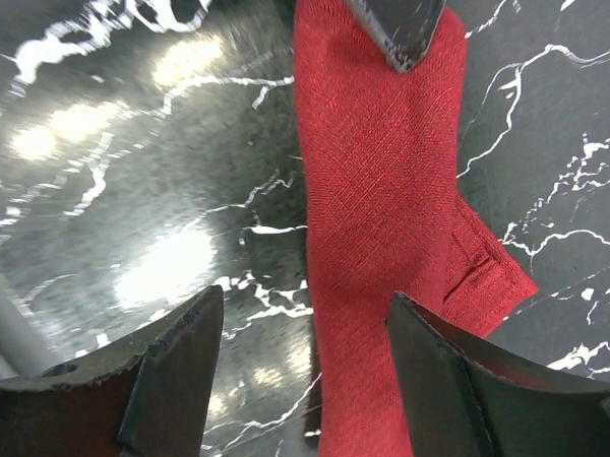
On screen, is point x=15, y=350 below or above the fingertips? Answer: In the photo, point x=15, y=350 is below the fingertips.
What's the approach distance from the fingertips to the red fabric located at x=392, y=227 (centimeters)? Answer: Still 3.5 cm.
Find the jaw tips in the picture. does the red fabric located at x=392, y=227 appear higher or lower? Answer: The red fabric located at x=392, y=227 is higher in the picture.
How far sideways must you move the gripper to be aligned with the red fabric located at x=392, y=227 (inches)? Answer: For the red fabric located at x=392, y=227: 1.6 in to the right.
